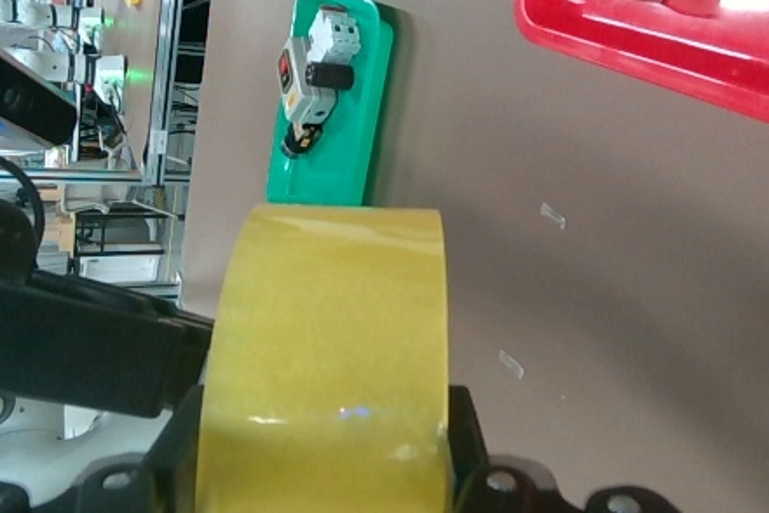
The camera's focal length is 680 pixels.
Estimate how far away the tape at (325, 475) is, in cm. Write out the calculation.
Real size ≈ 5.3 cm
Edge pixels: (204, 399), (445, 399)
Apparent size = 445 − 204 = 241 px
Distance = focal length × real size / apparent size = 680 × 5.3 / 241 = 15.0 cm
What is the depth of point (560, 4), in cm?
48.6
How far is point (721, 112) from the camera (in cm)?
38.2
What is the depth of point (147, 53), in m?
2.257
